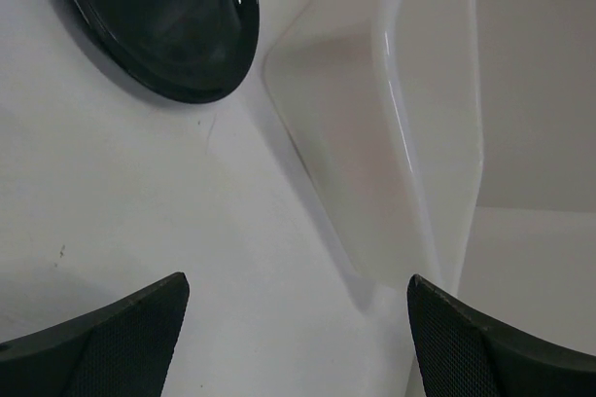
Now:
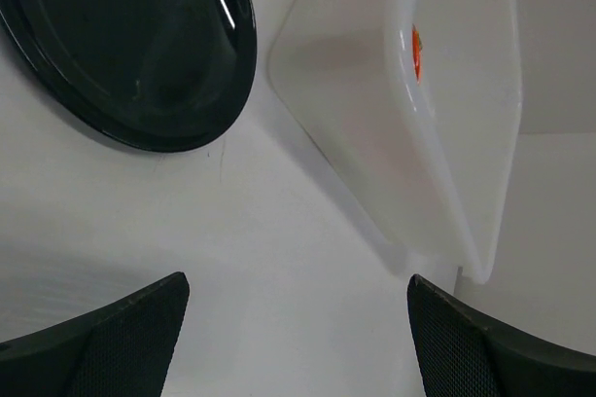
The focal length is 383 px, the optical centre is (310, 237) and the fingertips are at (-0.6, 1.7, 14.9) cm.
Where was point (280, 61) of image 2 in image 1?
[276, 62]
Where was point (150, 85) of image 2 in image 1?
[165, 33]
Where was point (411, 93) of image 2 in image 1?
[392, 91]
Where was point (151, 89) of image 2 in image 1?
[164, 36]
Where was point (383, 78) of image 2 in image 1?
[368, 74]
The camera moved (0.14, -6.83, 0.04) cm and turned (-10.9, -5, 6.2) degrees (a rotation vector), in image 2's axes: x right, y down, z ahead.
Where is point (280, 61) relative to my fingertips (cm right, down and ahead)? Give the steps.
Same point in image 1: (276, 62)
Lens distortion: small
Corrected for the turn = (276, 62) rotated by (10.9, 5, -6.2) degrees = (283, -30)
Disparity in y = -30 - 61 = -91 px
Pixels from centre = -30 - 237 = -267 px
Depth = (focal length * move down - pixels from centre * move ahead) / disparity = (383 * (-6.83) - (-267) * 0.04) / (-91) = (-2615.89 - (-10.68)) / (-91) = -2605.21 / (-91) = 28.6 cm
Right of the camera = (x - centre x) * depth / focal length = (280 - 310) * 28.6 / 383 = -2.2 cm
Down from the camera = (y - centre y) * depth / focal length = (61 - 237) * 28.6 / 383 = -13.1 cm
From the fingertips = (right, down, depth) - fingertips = (-2.2, -13.1, 28.6) - (-0.6, 1.7, 14.9) = (-1.6, -14.8, 13.7) cm
If I closed now, would that point be between the fingertips? no
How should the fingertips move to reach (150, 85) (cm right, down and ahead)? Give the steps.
Same point in image 1: (165, 33)
Lens distortion: small
Corrected for the turn = (165, 33) rotated by (10.9, 5, -6.2) degrees = (160, -45)
Disparity in y = -45 - 85 = -130 px
Pixels from centre = -45 - 237 = -282 px
Depth = (focal length * move down - pixels from centre * move ahead) / disparity = (383 * (-6.83) - (-282) * 0.04) / (-130) = (-2615.89 - (-11.28)) / (-130) = -2604.61 / (-130) = 20.0 cm
Right of the camera = (x - centre x) * depth / focal length = (150 - 310) * 20.0 / 383 = -8.4 cm
Down from the camera = (y - centre y) * depth / focal length = (85 - 237) * 20.0 / 383 = -7.9 cm
From the fingertips = (right, down, depth) - fingertips = (-8.4, -7.9, 20.0) - (-0.6, 1.7, 14.9) = (-7.8, -9.6, 5.1) cm
If I closed now, would that point be between the fingertips? no
